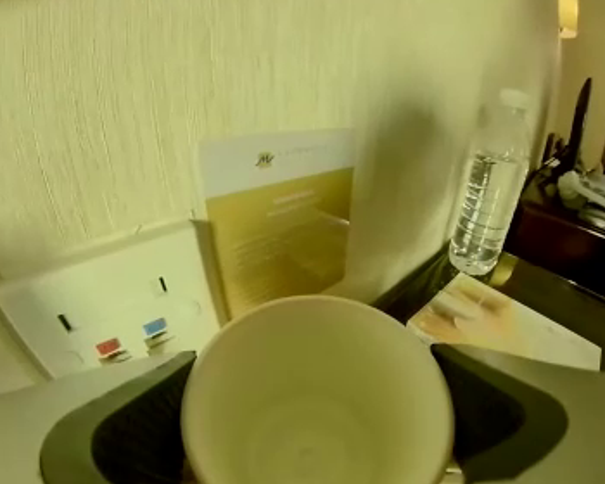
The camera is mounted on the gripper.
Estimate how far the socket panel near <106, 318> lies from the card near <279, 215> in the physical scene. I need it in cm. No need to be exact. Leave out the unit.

10

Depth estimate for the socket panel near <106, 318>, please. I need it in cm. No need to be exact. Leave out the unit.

10

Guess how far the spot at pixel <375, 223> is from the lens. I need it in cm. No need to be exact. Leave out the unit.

21

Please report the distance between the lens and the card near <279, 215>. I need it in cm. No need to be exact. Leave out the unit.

14

